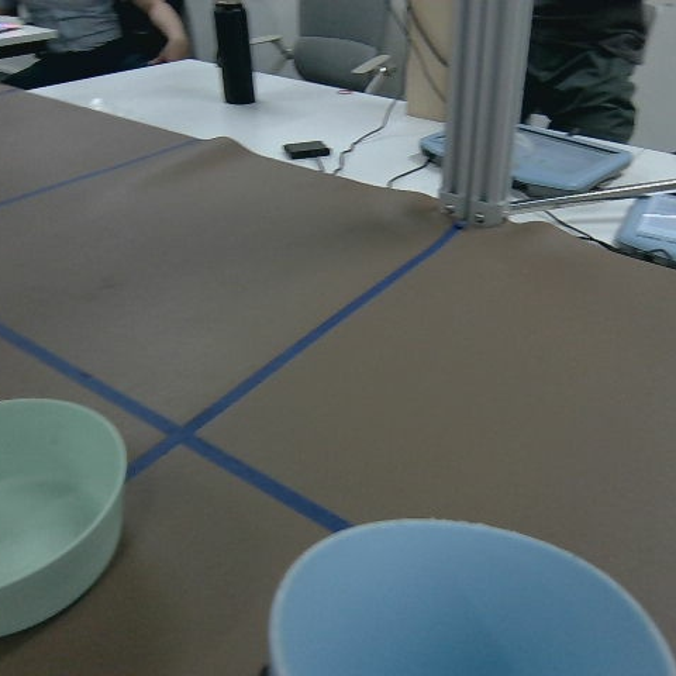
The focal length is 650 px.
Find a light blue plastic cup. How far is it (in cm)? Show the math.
Position in the image: (414, 597)
Endpoints: (275, 597), (631, 597)
Size in the image = 631 - 275 = 356 px
Real size ≈ 9.2 cm
Distance = focal length · real size / size in the image = 650 · 9.2 / 356 = 16.8 cm
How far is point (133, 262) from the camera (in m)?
0.564
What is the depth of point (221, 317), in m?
0.494
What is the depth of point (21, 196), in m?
0.678
